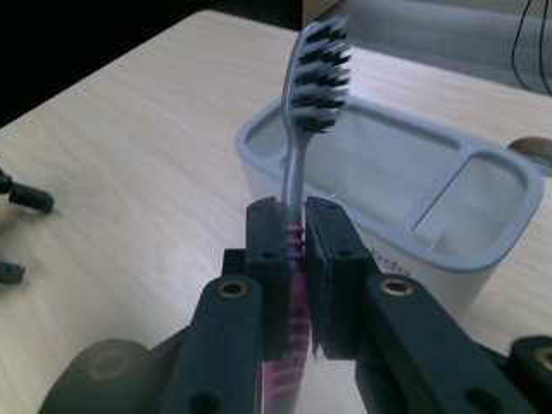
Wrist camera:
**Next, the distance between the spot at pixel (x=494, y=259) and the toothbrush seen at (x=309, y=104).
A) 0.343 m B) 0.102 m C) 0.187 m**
B) 0.102 m

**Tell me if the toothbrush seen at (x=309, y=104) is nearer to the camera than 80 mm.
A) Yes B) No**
B) No

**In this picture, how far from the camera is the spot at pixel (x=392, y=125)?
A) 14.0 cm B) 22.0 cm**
B) 22.0 cm

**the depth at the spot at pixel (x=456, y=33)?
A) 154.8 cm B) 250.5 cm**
A) 154.8 cm

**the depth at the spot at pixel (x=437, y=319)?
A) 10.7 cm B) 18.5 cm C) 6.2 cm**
C) 6.2 cm

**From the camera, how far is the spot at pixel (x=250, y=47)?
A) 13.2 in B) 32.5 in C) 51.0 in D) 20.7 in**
D) 20.7 in

